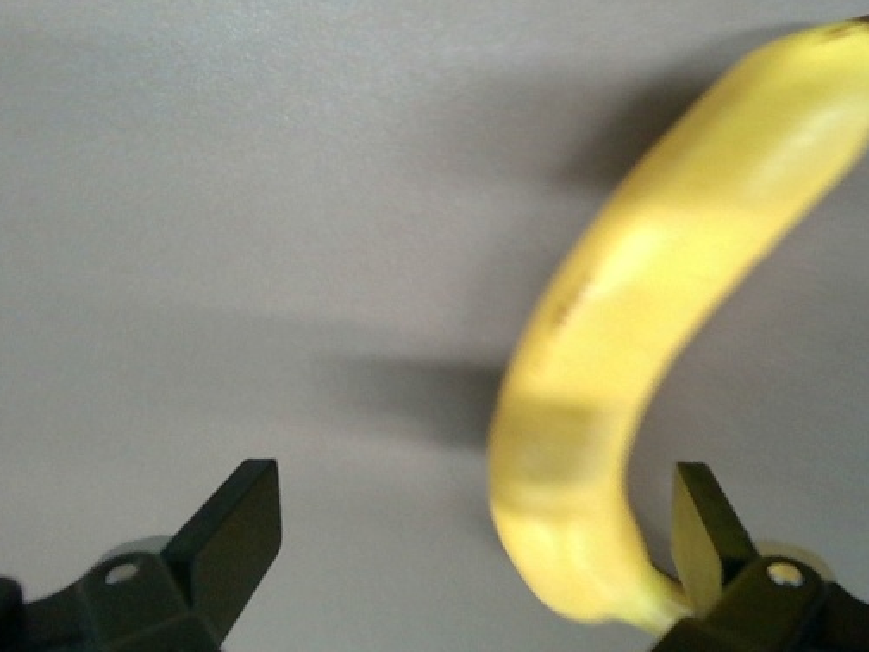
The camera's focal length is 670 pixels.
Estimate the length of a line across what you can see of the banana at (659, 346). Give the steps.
Physical size ≈ 17.0 cm
Opposite edges: (564, 614), (769, 43)
Size in the image = √((769 - 564)² + (614 - 43)²) = 607 px
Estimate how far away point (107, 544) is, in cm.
24.0
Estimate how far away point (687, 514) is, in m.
0.14
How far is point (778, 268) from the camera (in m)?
0.20
